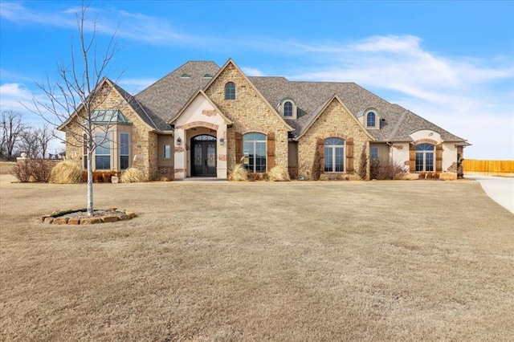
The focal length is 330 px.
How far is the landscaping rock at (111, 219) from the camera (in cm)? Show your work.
Opposite edges: (101, 219), (118, 219)
Physical span ≈ 41.3 cm
Span in the image = 118 − 101 = 17 px
Distance from the camera = focal length × physical span / span in the image = 330 × 41.3 / 17 = 801.7 cm
